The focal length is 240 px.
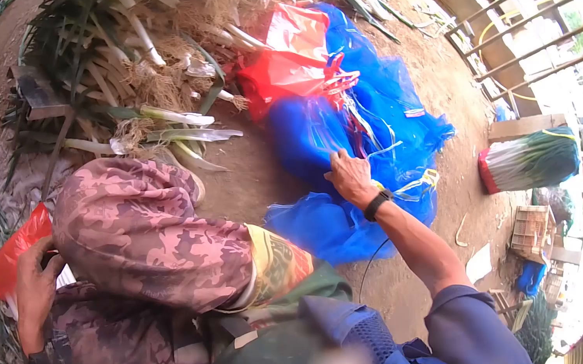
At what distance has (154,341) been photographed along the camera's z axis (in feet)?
0.983

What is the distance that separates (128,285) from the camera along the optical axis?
202mm

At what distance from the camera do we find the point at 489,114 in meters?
1.122

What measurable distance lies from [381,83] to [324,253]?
604 millimetres

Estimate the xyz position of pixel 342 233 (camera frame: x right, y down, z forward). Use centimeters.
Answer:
(13.6, 13.7, 62.1)

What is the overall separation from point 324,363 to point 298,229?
450 mm

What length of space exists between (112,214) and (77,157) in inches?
27.92

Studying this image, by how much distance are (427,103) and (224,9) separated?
91.3 centimetres

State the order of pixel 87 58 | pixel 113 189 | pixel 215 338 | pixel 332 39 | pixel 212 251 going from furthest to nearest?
pixel 332 39 > pixel 87 58 > pixel 215 338 > pixel 212 251 > pixel 113 189

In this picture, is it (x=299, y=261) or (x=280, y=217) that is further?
(x=280, y=217)

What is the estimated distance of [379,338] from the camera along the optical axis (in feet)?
0.650

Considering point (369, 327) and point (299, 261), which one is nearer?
point (369, 327)

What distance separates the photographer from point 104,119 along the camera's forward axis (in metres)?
0.575

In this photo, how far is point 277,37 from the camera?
1.889 feet

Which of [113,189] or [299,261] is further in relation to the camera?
[299,261]

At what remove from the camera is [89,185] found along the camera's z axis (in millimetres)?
187

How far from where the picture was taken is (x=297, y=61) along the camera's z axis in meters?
0.648

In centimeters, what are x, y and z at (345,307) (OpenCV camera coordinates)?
(7.0, 15.8, 26.8)

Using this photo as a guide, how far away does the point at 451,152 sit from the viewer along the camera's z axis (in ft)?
3.215

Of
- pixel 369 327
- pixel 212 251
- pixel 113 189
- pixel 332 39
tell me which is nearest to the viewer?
pixel 113 189

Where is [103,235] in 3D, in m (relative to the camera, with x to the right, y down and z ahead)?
(-0.182, 0.049, 0.174)

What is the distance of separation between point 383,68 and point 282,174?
1.820 feet

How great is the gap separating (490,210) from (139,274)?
1702 mm
